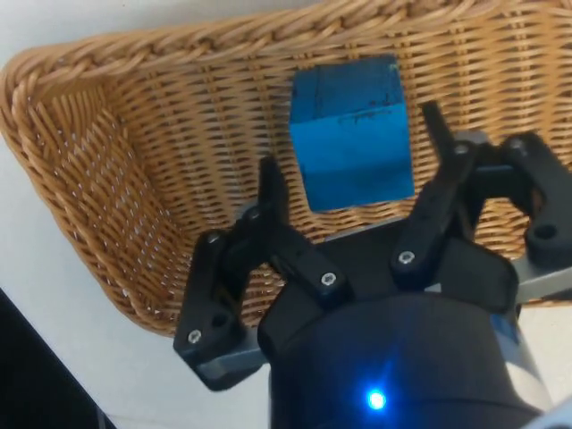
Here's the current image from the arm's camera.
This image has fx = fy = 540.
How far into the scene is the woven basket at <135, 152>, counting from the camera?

roughly 307 mm

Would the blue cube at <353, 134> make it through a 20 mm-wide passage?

no

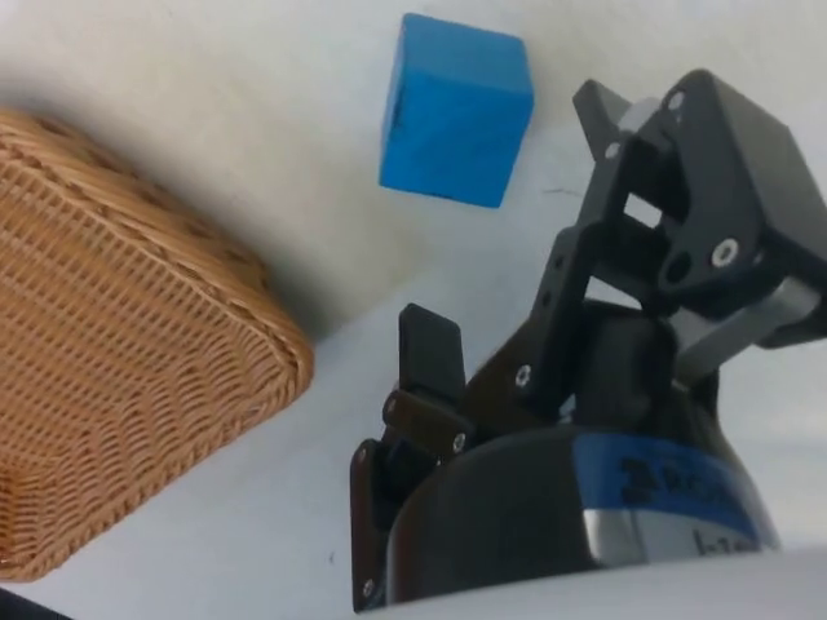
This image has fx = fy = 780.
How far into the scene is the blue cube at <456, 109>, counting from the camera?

roughly 280 mm

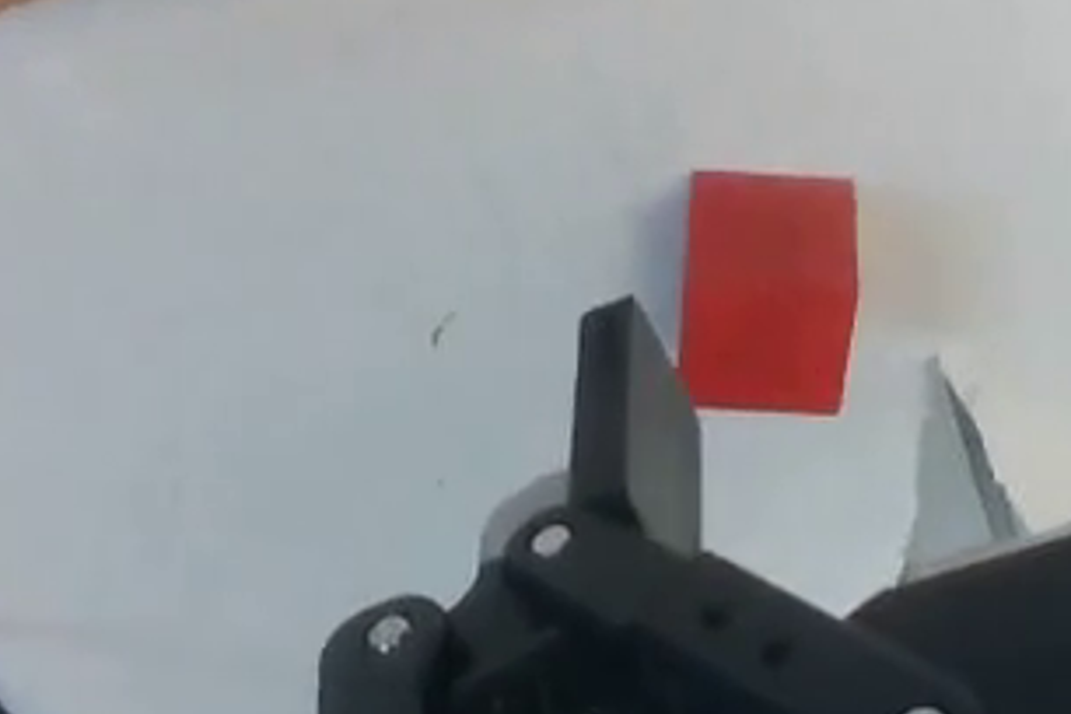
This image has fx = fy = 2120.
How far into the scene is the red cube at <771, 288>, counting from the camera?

roughly 587 mm

